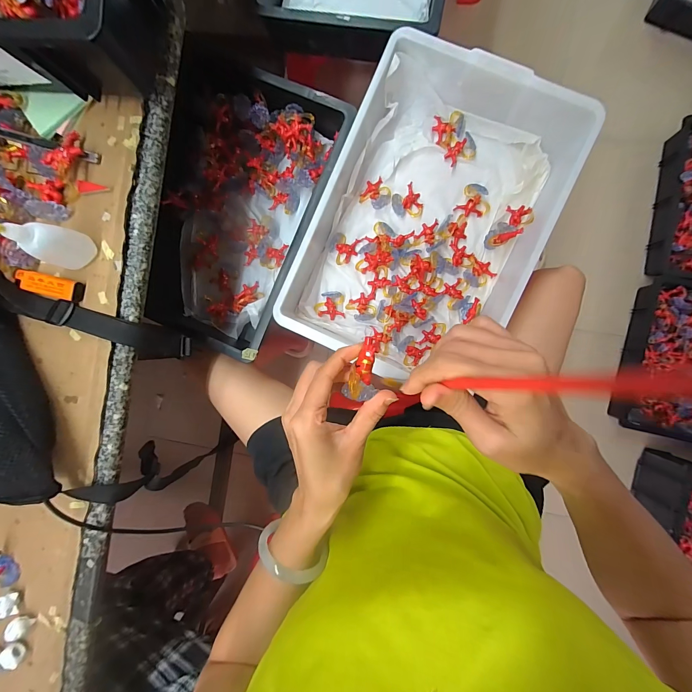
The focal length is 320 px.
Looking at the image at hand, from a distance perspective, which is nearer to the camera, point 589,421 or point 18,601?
point 18,601

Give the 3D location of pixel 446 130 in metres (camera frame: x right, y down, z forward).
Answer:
(0.180, -0.388, 0.577)

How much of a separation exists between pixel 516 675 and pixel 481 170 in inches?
26.38

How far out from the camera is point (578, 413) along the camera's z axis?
110.5 cm

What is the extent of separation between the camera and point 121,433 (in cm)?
40.0

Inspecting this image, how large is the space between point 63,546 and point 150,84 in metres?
0.560

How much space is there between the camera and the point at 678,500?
0.908 metres

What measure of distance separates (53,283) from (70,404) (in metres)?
0.145

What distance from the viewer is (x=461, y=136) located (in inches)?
22.94

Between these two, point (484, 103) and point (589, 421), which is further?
point (589, 421)

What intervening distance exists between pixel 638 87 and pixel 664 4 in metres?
0.361

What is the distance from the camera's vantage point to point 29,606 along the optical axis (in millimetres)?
401

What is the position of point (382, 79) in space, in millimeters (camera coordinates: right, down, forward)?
(58, -420, 506)

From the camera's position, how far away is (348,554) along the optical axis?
267 mm

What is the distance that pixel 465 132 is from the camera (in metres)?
0.576

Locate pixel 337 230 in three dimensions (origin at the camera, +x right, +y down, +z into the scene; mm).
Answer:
(-15, -217, 603)

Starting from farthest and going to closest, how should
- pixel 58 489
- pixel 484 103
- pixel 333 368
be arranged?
pixel 484 103, pixel 58 489, pixel 333 368

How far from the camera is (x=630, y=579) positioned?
10.06 inches

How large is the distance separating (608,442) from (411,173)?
1.073 m

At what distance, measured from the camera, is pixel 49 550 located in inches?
15.41

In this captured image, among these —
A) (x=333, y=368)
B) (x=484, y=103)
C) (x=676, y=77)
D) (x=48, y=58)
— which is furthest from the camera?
(x=676, y=77)

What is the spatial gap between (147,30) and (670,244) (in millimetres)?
1328

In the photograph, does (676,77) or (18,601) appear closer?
(18,601)
